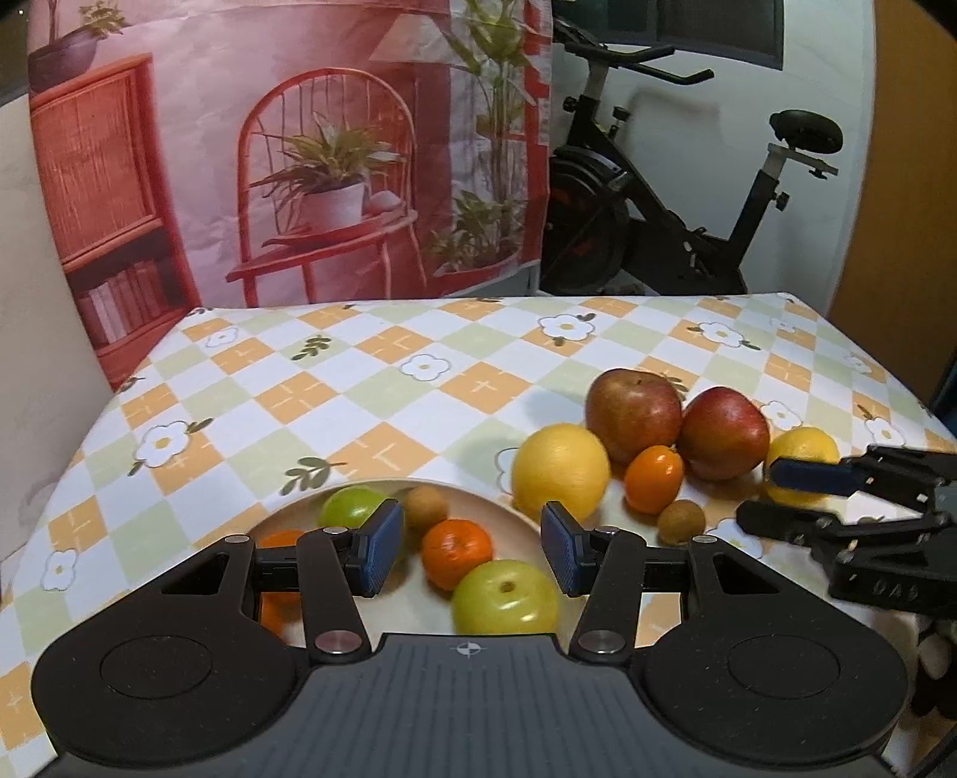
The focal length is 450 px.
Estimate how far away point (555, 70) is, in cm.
110.0
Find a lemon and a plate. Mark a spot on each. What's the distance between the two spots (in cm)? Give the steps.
Lemon: pixel (563, 460), depth ≈ 23.0 cm
Plate: pixel (410, 603), depth ≈ 21.1 cm
Difference in the image plane ≈ 10.7 cm
Depth difference = 23.0 - 21.1 = 1.9 cm
Distance = sqrt(difference in the image plane^2 + depth difference^2) = sqrt(10.7^2 + 1.9^2) = 10.9 cm
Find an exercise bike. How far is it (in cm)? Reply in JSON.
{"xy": [593, 239], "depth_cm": 131.7}
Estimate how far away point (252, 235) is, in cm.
69.7
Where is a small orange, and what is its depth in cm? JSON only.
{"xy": [456, 547], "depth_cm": 20.7}
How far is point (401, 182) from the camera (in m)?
0.883
